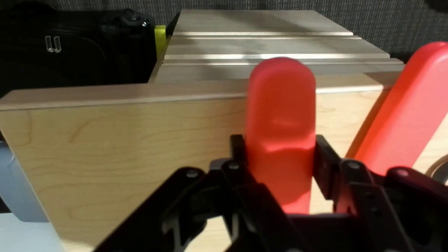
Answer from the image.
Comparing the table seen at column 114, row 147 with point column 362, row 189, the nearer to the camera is point column 362, row 189.
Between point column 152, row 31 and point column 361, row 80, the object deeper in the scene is point column 152, row 31.
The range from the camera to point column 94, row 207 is 21.8 cm.
